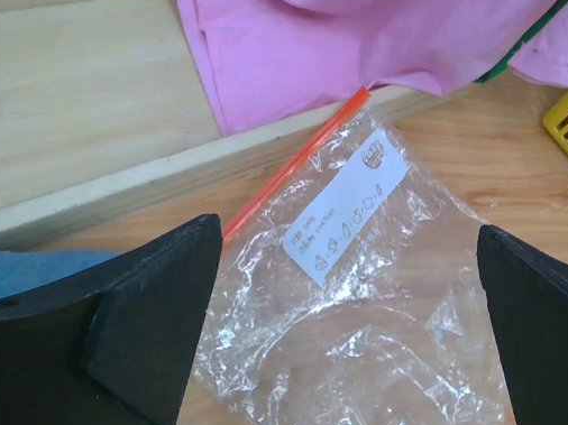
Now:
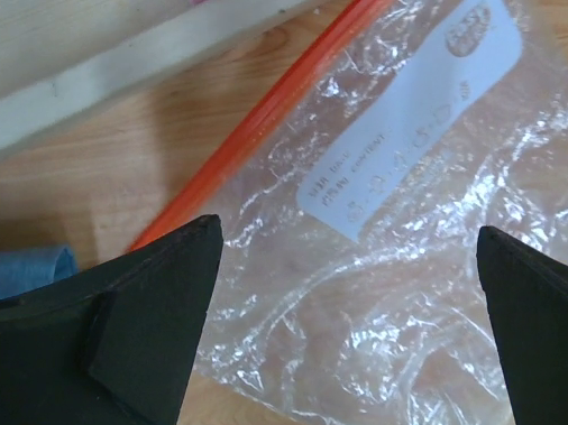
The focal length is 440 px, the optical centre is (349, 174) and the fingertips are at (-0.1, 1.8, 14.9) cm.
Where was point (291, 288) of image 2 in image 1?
[277, 324]
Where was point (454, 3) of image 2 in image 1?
[363, 140]
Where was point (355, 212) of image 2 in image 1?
[320, 263]
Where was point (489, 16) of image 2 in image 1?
[383, 148]
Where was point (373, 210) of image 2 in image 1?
[332, 264]
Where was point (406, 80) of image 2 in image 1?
[344, 176]
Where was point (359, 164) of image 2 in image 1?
[321, 227]
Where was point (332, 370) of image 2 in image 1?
[309, 402]
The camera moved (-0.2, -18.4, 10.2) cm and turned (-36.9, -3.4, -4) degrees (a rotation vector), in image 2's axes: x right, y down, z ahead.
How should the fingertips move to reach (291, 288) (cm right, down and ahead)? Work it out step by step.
In image 1: (277, 324)
Lens distortion: small
Corrected for the turn = (277, 324) rotated by (36.9, 3.4, 4) degrees = (305, 26)
Parallax in y = 26 - 288 = -262 px
Pixels from centre = 26 - 174 = -148 px
Depth = (focal length * move down - pixels from centre * move ahead) / parallax = (440 * (-18.4) - (-148) * 10.2) / (-262) = (-8096 - (-1509.6)) / (-262) = -6586.4 / (-262) = 25.1 cm
Right of the camera = (x - centre x) * depth / focal length = (291 - 349) * 25.1 / 440 = -3.3 cm
Down from the camera = (y - centre y) * depth / focal length = (288 - 174) * 25.1 / 440 = 6.5 cm
From the fingertips = (right, down, depth) - fingertips = (-3.3, 6.5, 25.1) - (-0.1, 1.8, 14.9) = (-3.2, 4.7, 10.2) cm
Between the fingers? no
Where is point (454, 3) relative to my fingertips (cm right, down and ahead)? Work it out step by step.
In image 1: (363, 140)
Lens distortion: small
Corrected for the turn = (363, 140) rotated by (36.9, 3.4, 4) degrees = (415, -211)
Parallax in y = -211 - 3 = -214 px
Pixels from centre = -211 - 174 = -385 px
Depth = (focal length * move down - pixels from centre * move ahead) / parallax = (440 * (-18.4) - (-385) * 10.2) / (-214) = (-8096 - (-3927)) / (-214) = -4169 / (-214) = 19.5 cm
Right of the camera = (x - centre x) * depth / focal length = (454 - 349) * 19.5 / 440 = 4.7 cm
Down from the camera = (y - centre y) * depth / focal length = (3 - 174) * 19.5 / 440 = -7.6 cm
From the fingertips = (right, down, depth) - fingertips = (4.7, -7.6, 19.5) - (-0.1, 1.8, 14.9) = (4.8, -9.4, 4.6) cm
Between the fingers? no
